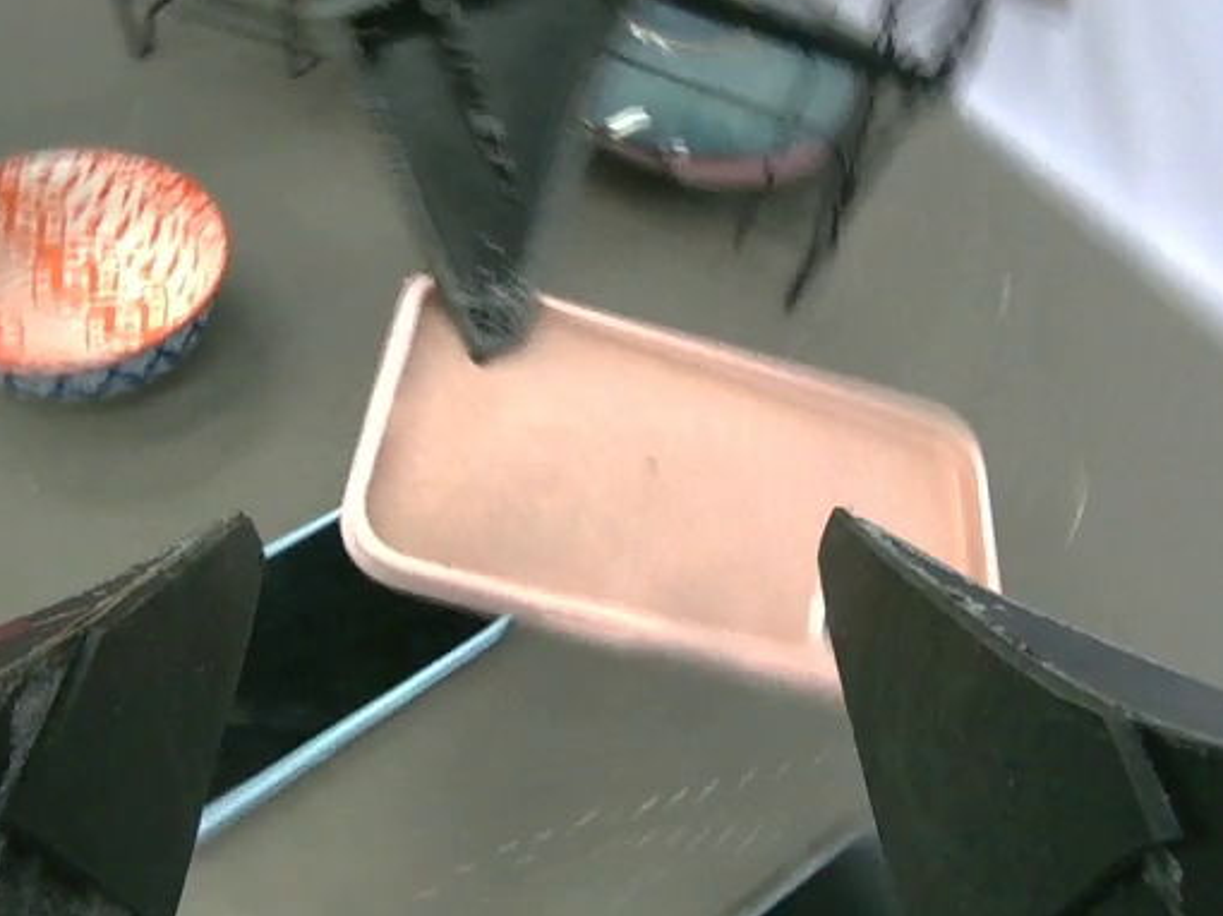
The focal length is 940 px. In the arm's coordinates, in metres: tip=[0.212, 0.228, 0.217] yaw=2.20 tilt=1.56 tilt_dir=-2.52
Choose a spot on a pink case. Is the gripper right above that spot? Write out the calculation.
Pink case: at (627, 485)
Spot straight below the gripper: (454, 864)
Error right in the image ~ 0.025 m
Error up in the image ~ 0.043 m
Image right, in the arm's axes = (cos(yaw), sin(yaw)) = (cos(2.20), sin(2.20)) = (-0.589, 0.808)
Image up, in the arm's axes = (-sin(yaw), cos(yaw)) = (-0.808, -0.589)
Move = error right * image right + error up * image up = 0.025 * (-0.589, 0.808) + 0.043 * (-0.808, -0.589) = (-0.049, -0.005) m
Target = tip + move = (0.212, 0.228) + (-0.049, -0.005) = (0.163, 0.223) m
Distance to move = sqrt((-0.049)**2 + (-0.005)**2) = 0.049 m
Lined up (within 0.02 m)? 0.049 >= 0.02, so no
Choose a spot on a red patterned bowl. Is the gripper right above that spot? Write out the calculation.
Red patterned bowl: at (63, 269)
Spot straight below the gripper: (454, 864)
Error right in the image ~ -0.187 m
Error up in the image ~ 0.226 m
Image right, in the arm's axes = (cos(yaw), sin(yaw)) = (cos(2.20), sin(2.20)) = (-0.589, 0.808)
Image up, in the arm's axes = (-sin(yaw), cos(yaw)) = (-0.808, -0.589)
Move = error right * image right + error up * image up = -0.187 * (-0.589, 0.808) + 0.226 * (-0.808, -0.589) = (-0.072, -0.284) m
Target = tip + move = (0.212, 0.228) + (-0.072, -0.284) = (0.140, -0.056) m
Distance to move = sqrt((-0.072)**2 + (-0.284)**2) = 0.293 m
Lined up (within 0.02 m)? 0.293 >= 0.02, so no
